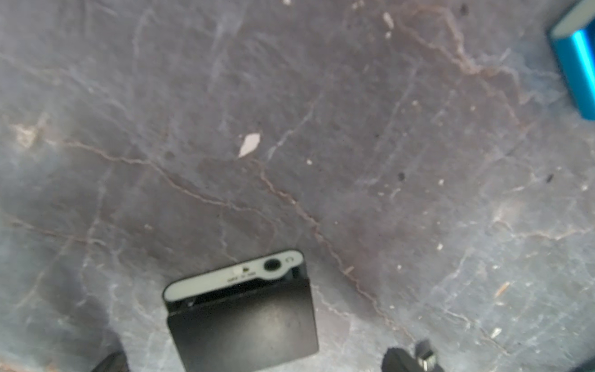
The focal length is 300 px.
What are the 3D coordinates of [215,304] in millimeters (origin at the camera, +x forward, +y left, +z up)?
(80, 23, -31)

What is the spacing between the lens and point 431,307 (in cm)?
11.4

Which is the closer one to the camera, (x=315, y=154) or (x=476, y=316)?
(x=315, y=154)

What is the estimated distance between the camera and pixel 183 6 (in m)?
0.059

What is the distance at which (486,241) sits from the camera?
0.110m

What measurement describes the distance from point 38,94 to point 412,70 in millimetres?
85

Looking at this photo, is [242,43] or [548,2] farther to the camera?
[548,2]

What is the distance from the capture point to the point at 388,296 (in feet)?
0.346

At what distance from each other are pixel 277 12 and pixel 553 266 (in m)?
0.130

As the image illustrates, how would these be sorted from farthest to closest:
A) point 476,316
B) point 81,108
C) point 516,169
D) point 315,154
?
point 476,316 > point 516,169 > point 315,154 > point 81,108

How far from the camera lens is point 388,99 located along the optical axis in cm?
8.1

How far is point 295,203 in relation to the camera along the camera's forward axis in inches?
3.24

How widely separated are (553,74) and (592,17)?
0.046 feet

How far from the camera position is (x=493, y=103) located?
9.2cm

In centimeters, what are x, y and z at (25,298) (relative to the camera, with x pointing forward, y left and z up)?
(6.6, 7.0, -2.7)

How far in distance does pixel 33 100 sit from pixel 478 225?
4.96 inches

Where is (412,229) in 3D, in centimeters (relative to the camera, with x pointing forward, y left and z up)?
(9.9, -3.4, -1.3)

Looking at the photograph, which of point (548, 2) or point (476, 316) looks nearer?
point (548, 2)

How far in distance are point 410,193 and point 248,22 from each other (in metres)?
0.062

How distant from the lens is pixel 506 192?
10.6 centimetres

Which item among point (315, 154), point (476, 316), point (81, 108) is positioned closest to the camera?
point (81, 108)

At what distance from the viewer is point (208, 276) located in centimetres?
8.1

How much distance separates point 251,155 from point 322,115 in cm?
2.0
